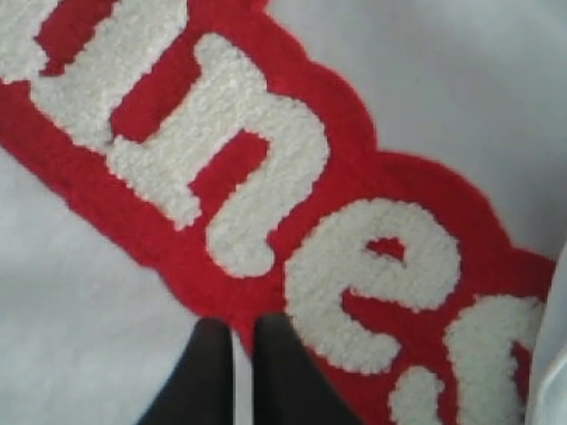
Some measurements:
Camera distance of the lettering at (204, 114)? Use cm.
17
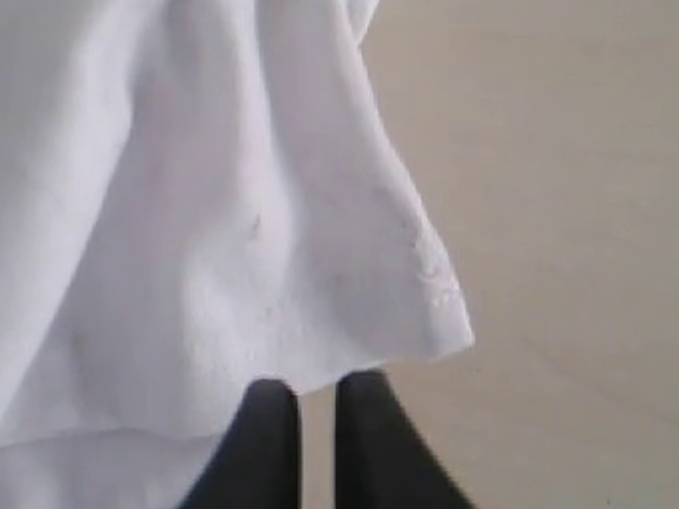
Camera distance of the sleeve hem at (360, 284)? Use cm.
22
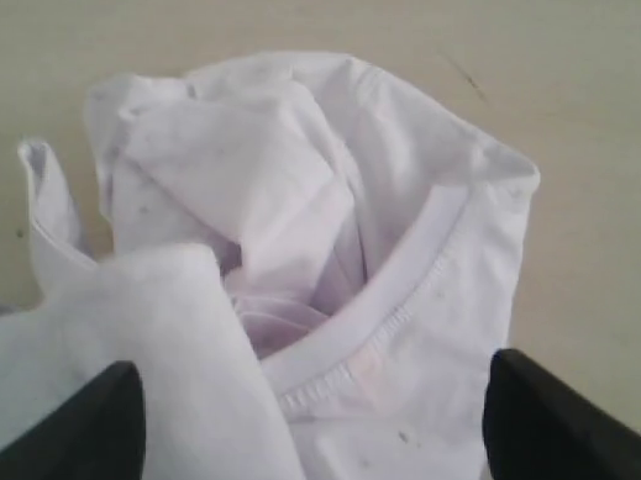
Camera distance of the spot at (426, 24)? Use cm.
35
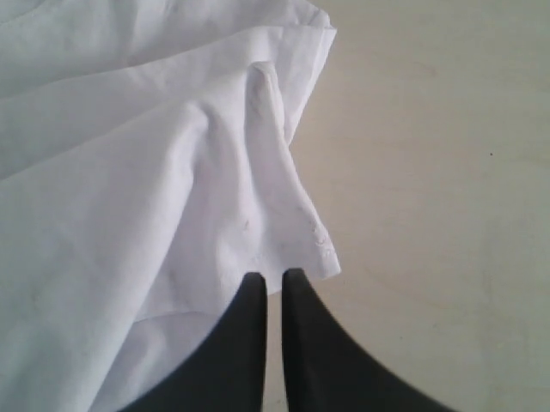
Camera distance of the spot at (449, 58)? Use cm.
24
